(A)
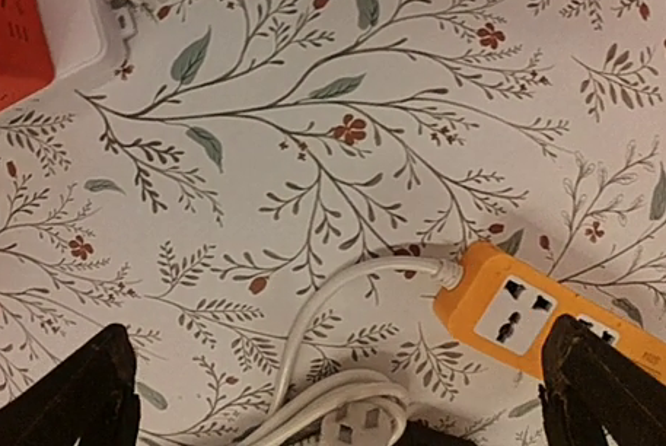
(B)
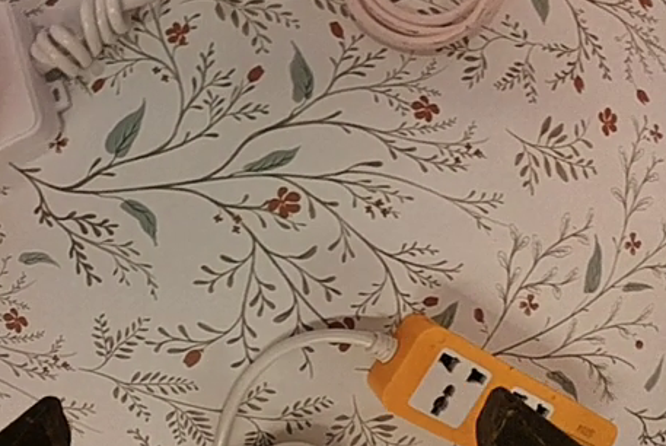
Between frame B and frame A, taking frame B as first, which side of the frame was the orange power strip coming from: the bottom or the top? The bottom
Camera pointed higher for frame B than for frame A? Yes
